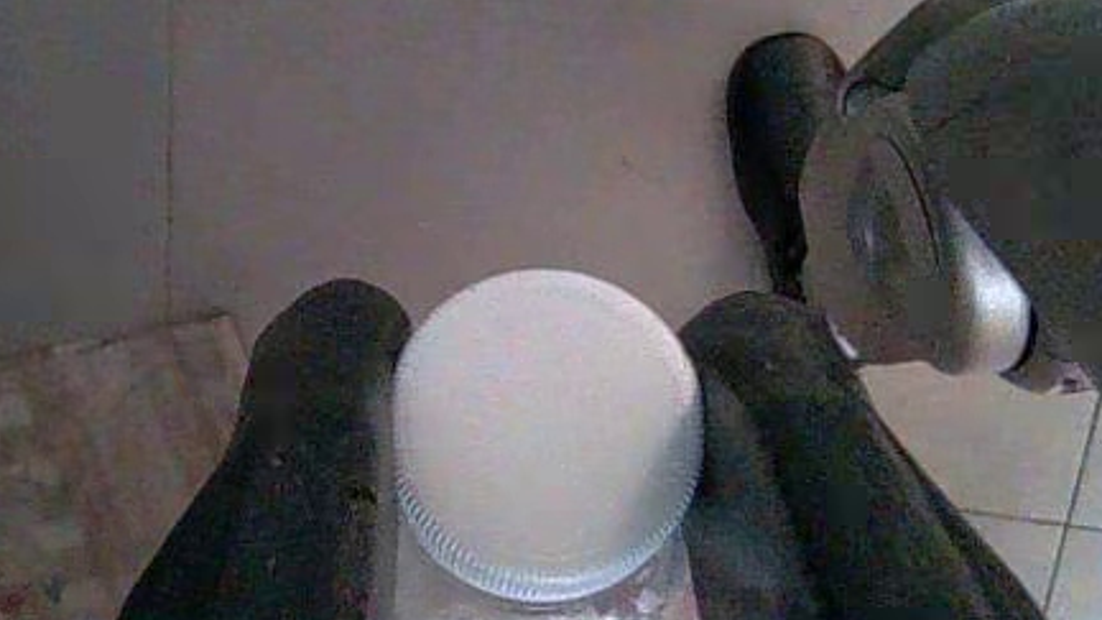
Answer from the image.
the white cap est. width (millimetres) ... 26
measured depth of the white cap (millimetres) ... 89
